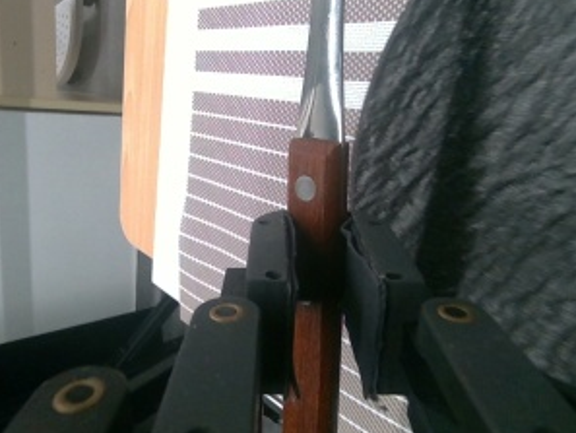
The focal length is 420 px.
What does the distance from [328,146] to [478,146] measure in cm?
6.4

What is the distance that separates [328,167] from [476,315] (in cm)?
4.2

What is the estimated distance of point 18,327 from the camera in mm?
1170

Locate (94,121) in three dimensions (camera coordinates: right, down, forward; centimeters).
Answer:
(-55.4, -27.1, 118.3)

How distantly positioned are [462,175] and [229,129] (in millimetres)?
134

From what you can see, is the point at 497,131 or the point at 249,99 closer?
the point at 497,131

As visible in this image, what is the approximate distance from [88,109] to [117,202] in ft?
0.926

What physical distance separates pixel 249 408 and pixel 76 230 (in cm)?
131.3

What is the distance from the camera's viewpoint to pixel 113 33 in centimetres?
149.2

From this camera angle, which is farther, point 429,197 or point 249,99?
point 249,99

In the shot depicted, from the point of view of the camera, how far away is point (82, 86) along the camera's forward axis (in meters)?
1.685

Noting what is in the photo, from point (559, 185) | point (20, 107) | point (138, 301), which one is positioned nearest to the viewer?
point (559, 185)

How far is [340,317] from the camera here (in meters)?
0.098

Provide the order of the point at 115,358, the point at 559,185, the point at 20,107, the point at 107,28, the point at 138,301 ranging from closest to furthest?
the point at 559,185 → the point at 20,107 → the point at 115,358 → the point at 138,301 → the point at 107,28

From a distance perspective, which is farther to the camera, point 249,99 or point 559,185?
point 249,99

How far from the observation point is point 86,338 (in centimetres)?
112.2

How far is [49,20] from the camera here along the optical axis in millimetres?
1073

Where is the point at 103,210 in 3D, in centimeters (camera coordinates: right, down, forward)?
(-55.8, -1.8, 125.4)

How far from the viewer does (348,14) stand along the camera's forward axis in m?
0.174

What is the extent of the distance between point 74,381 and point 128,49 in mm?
331

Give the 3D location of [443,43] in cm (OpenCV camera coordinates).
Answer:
(4.8, -5.3, 13.2)

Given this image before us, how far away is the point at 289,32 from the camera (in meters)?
0.196

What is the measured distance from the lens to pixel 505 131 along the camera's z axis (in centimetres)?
12.9
